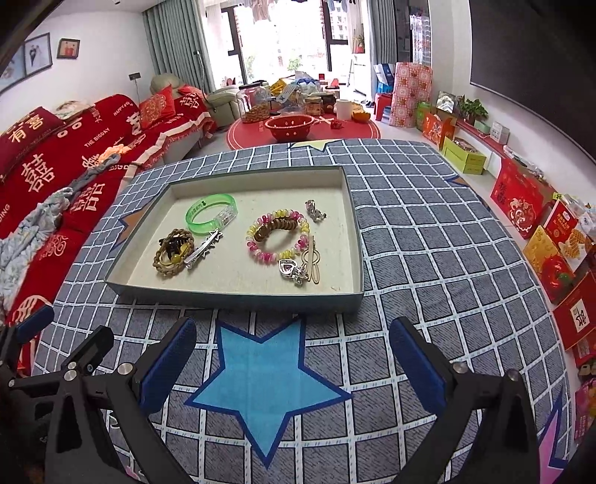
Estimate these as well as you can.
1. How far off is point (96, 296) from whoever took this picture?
0.237 m.
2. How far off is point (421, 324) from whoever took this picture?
0.178 m.
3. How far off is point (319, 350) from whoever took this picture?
0.178 m.
